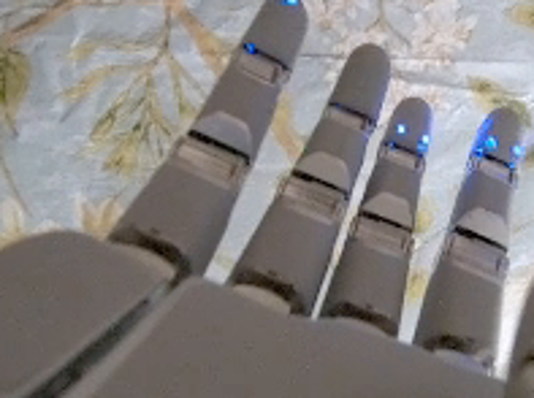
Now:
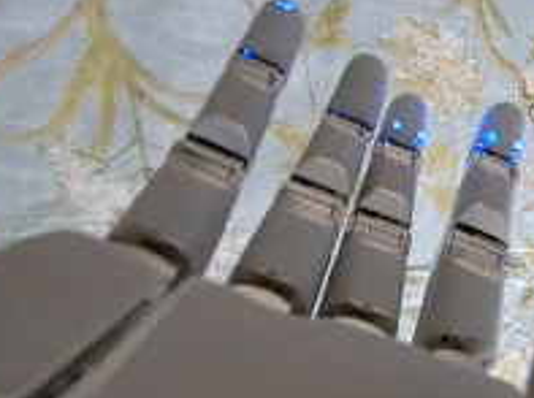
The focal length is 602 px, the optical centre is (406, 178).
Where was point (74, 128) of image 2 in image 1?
out of view
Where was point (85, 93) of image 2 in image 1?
out of view
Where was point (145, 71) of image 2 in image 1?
out of view
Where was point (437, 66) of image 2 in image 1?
out of view
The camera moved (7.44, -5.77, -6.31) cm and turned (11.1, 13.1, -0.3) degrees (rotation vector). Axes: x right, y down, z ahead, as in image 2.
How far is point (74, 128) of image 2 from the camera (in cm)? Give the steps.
Match in image 1: out of view, so can't triangulate
Depth ≈ 40.4 cm
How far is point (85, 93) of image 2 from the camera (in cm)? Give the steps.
Match in image 1: out of view, so can't triangulate
Depth ≈ 40.5 cm
